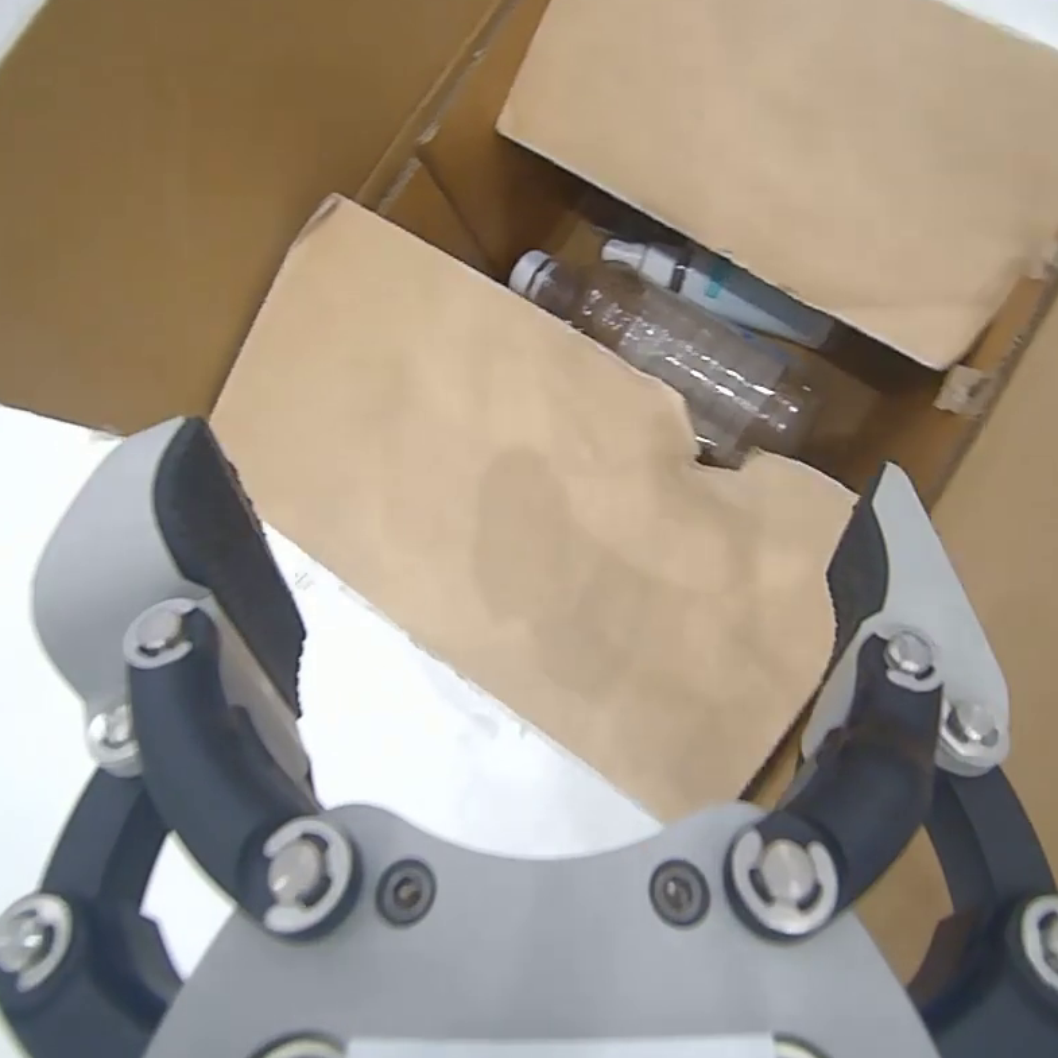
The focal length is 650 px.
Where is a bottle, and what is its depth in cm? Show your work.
Pixel: (740, 386)
Opposite edges: (588, 267), (795, 451)
Size in pixels = √((795 - 588)² + (451 - 267)²) = 277 px
Physical size ≈ 15.3 cm
Distance from the camera = focal length · physical size / size in pixels = 650 · 15.3 / 277 = 35.9 cm
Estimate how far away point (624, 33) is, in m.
0.275
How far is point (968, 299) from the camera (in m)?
0.243
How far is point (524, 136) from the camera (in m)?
0.298
